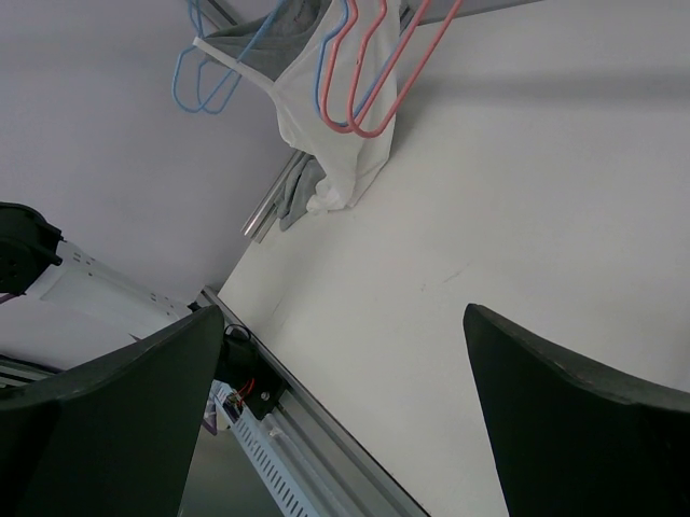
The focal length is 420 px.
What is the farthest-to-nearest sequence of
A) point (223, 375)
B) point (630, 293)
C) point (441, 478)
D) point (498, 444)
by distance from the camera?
1. point (223, 375)
2. point (441, 478)
3. point (630, 293)
4. point (498, 444)

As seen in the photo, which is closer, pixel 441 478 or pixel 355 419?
pixel 441 478

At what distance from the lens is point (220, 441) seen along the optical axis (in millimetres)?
660

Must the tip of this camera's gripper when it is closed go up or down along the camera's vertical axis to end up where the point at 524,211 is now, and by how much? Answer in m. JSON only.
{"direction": "up", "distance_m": 0.080}

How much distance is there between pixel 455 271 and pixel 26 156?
691 mm

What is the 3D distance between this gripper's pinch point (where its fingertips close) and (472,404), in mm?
339

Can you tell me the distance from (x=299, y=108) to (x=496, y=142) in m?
0.275

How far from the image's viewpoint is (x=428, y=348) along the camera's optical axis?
49.9 centimetres

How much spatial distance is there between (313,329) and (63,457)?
0.582 m

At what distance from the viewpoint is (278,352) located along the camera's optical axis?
672 millimetres

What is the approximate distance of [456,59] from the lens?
735 millimetres

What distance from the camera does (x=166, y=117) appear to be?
76.4 cm

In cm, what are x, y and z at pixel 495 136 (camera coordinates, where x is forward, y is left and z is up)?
(58.9, -21.0, 18.0)

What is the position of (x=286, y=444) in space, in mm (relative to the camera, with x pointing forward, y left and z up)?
(569, 82, -245)

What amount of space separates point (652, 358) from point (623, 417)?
1.201 feet

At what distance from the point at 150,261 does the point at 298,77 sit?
51.8cm

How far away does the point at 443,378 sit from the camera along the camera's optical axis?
0.468 metres

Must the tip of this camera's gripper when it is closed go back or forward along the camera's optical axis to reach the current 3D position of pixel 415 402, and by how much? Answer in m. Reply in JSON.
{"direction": "forward", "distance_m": 0.327}

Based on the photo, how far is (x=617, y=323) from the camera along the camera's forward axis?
0.383 m

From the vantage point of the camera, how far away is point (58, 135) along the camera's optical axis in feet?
2.245

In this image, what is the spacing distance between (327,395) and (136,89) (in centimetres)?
60.7

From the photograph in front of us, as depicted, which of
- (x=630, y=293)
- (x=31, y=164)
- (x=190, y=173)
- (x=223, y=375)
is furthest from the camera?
(x=190, y=173)

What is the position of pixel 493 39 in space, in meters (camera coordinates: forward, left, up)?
(0.695, -0.245, 0.375)

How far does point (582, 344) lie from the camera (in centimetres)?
39.4

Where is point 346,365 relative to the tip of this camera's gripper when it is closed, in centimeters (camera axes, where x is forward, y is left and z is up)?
(41.8, -0.2, -11.9)

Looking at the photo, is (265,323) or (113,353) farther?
(265,323)

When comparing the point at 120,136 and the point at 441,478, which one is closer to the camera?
the point at 441,478
